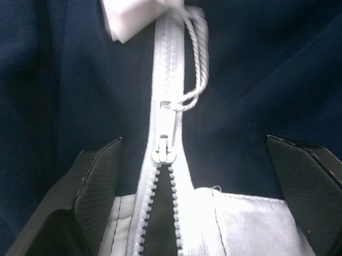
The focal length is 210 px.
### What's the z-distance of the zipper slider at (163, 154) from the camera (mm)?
It's 95 millimeters away.

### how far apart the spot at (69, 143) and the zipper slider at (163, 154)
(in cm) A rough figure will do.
I get 4 centimeters.

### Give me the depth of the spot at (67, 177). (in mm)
It's 65 millimeters away.

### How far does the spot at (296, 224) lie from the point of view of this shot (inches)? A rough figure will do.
Looks like 3 inches.

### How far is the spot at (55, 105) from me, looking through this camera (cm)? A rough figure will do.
The depth is 9 centimeters.

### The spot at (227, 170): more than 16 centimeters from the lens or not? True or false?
False

